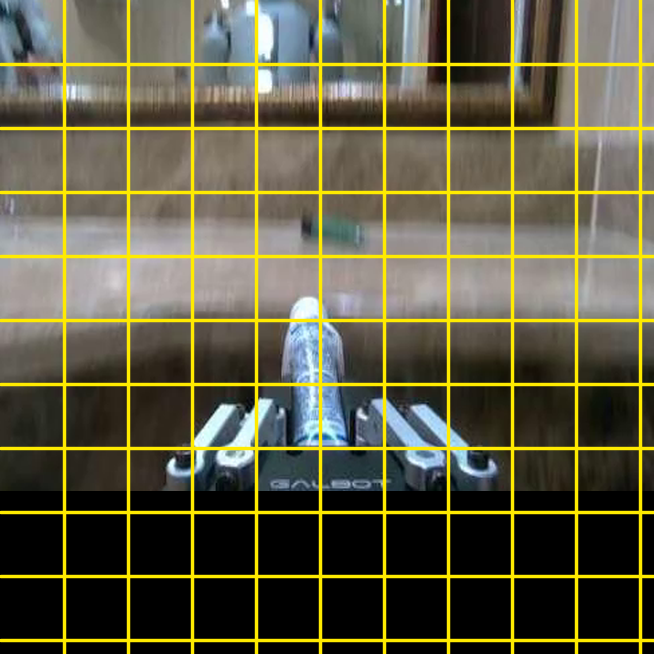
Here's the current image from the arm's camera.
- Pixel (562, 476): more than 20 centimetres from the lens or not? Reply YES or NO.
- YES.
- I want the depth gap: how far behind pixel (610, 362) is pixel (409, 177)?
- 34.1 centimetres.
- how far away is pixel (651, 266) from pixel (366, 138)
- 41.3 centimetres.
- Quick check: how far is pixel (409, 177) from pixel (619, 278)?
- 33.7 centimetres.
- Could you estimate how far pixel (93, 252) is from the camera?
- 53.9 centimetres.
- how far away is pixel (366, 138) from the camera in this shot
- 75.8 centimetres.
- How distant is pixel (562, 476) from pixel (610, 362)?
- 9.6 centimetres.
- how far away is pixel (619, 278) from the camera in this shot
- 50.7 centimetres.
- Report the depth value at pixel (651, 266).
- 55.9 centimetres.
